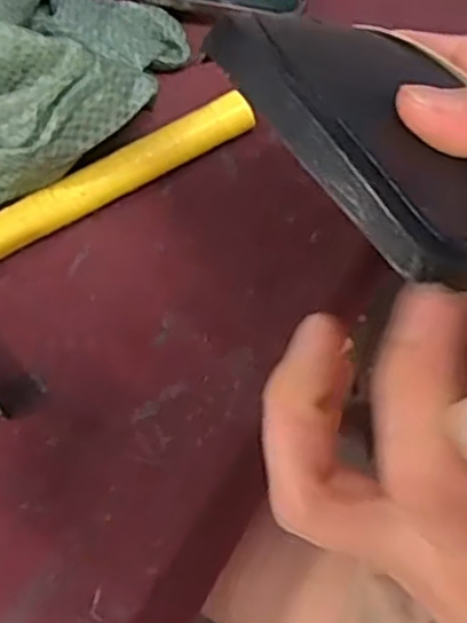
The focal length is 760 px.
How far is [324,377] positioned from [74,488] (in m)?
0.200

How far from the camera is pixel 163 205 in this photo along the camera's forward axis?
0.374 m

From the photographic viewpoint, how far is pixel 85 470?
36.0cm

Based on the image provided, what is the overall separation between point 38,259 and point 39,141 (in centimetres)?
7.5

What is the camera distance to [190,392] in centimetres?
35.9

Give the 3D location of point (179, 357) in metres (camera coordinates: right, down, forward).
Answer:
(-0.024, 0.020, 0.363)

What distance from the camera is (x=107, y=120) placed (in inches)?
13.19

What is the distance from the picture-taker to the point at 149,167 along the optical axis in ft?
1.199

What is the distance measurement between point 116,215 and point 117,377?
0.257 feet

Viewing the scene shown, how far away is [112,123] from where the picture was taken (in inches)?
13.26

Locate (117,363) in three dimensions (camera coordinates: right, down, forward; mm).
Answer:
(-53, 23, 367)

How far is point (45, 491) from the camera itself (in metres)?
0.361

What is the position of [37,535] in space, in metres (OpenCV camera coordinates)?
(-0.085, 0.097, 0.358)

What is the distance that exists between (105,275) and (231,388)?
0.273 ft

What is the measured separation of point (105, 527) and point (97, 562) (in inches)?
0.59

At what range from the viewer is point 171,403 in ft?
1.178

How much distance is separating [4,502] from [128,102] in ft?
0.612

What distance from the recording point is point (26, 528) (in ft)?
1.176
